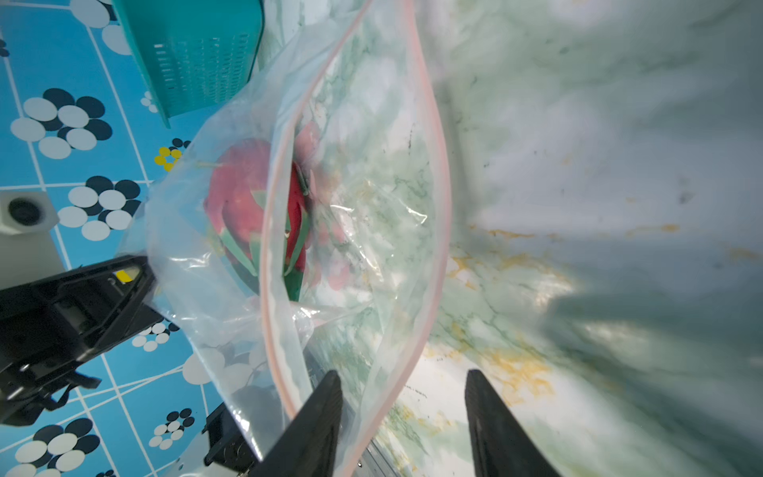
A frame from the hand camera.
the teal basket at [192, 40] above/below tool axis (wrist cam) - Up 125 mm
required lateral move for the teal basket at [192, 40] - Left
the teal basket at [192, 40] z distance from camera - 236 mm
